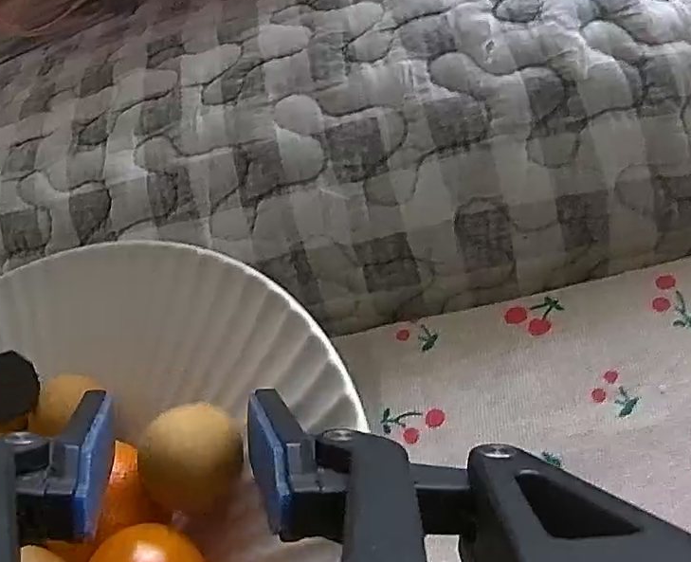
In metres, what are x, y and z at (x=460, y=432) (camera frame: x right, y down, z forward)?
(0.032, 0.041, 0.187)

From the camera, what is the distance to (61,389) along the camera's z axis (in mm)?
188

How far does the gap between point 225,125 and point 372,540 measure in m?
0.168

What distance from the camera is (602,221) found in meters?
0.199

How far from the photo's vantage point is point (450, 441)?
0.186m

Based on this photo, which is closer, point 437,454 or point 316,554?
point 316,554

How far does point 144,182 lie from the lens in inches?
8.67

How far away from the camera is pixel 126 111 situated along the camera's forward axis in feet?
0.768

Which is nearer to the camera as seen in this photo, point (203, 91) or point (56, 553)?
point (56, 553)

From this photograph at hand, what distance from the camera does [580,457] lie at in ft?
0.568

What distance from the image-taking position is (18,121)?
25.9 cm

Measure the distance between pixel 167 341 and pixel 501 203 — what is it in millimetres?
105

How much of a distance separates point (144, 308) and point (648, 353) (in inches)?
5.83

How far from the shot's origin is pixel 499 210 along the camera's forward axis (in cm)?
20.2

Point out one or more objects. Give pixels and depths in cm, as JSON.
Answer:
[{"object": "cherry-print cloth", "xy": [657, 406], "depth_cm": 17.4}, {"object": "tan round fruit", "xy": [188, 457], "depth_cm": 15.9}, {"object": "glossy orange fruit", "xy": [147, 560], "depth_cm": 14.2}]

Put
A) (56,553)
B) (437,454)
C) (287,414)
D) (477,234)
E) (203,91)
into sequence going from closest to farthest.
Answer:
(287,414), (56,553), (437,454), (477,234), (203,91)

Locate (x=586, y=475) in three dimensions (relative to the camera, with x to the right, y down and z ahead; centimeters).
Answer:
(6.4, 4.9, 17.0)

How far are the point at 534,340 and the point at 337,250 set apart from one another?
64 millimetres
